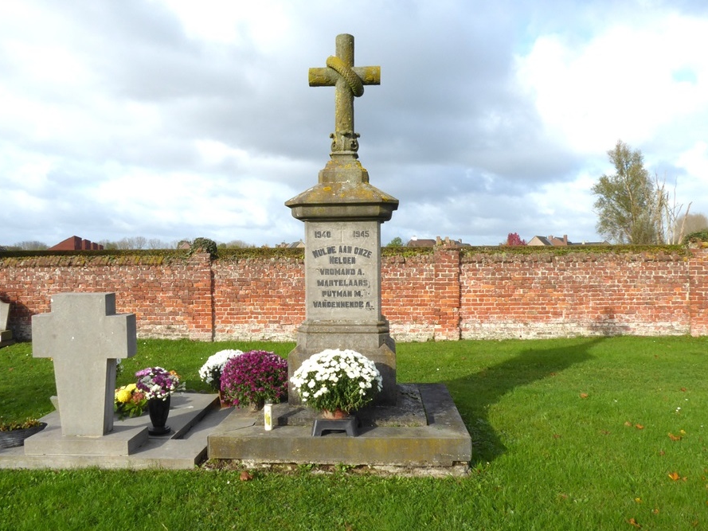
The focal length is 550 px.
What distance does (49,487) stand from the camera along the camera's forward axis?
14.7ft

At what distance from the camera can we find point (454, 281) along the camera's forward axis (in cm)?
1295

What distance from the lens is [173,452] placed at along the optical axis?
5.18m

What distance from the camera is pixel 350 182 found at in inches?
247

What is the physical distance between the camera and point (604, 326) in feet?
43.4

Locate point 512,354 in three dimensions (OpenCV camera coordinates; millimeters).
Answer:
(3182, 1793, 11246)

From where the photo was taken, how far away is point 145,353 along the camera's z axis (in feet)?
38.3

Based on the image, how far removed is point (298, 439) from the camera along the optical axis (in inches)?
197

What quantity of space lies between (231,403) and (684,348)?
383 inches

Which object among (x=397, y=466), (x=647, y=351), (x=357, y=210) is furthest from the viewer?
(x=647, y=351)

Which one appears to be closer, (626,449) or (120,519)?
(120,519)

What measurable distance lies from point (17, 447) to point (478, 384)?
6.03 metres

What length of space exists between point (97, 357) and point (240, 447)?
64.6 inches

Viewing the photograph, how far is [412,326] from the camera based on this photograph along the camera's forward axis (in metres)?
12.9

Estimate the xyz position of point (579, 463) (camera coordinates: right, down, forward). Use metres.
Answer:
(2.04, 1.80, 5.09)

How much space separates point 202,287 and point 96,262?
2.84 meters

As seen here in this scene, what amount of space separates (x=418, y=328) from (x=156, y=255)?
6.69m

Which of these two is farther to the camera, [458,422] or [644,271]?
[644,271]

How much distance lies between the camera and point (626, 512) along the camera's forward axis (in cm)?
418

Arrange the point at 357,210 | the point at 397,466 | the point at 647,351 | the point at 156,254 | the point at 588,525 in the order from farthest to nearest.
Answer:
the point at 156,254
the point at 647,351
the point at 357,210
the point at 397,466
the point at 588,525

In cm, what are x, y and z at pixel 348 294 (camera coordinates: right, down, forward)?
(-7, 32, 625)

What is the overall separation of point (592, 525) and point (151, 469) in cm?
366

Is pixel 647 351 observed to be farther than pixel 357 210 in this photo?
Yes
